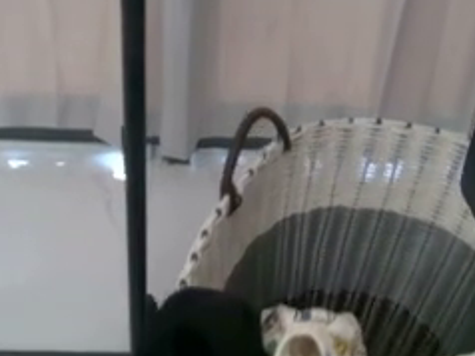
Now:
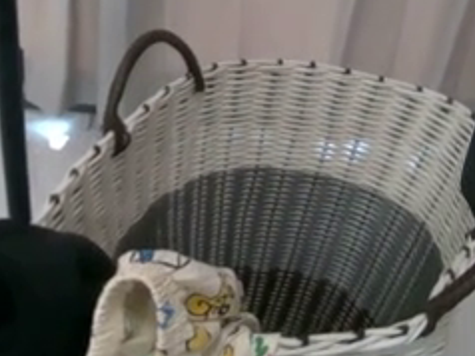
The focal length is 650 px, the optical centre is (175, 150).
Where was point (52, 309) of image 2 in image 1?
[232, 353]
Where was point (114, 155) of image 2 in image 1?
[229, 213]
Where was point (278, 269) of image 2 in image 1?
[347, 291]
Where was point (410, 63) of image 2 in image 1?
[445, 87]
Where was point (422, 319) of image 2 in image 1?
out of view
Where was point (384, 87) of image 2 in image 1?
[440, 137]
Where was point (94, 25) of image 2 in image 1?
[157, 66]
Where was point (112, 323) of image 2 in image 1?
out of view
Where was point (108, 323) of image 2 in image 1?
out of view
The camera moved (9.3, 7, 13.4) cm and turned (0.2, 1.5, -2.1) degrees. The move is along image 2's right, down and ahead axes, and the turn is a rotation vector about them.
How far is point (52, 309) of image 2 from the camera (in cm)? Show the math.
In image 1: (232, 353)
Lens distortion: small
Without the rotation = (232, 353) rotated by (-0.2, -1.5, 2.1) degrees = (207, 357)
Parallax in x = 207 - 52 = 155 px
Pixels from centre = 207 - 175 = 32 px
Depth = (focal length * move right - pixels from centre * move ahead) / parallax = (650 * 9.3 - 32 * 13.4) / 155 = (6045 - 428.8) / 155 = 5616.2 / 155 = 36.2 cm
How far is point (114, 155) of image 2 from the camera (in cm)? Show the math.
In image 1: (229, 213)
Lens distortion: small
Without the rotation = (229, 213) rotated by (-0.2, -1.5, 2.1) degrees = (210, 217)
Parallax in x = 210 - 114 = 96 px
Pixels from centre = 210 - 175 = 35 px
Depth = (focal length * move right - pixels from centre * move ahead) / parallax = (650 * 9.3 - 35 * 13.4) / 96 = (6045 - 469) / 96 = 5576 / 96 = 58.1 cm
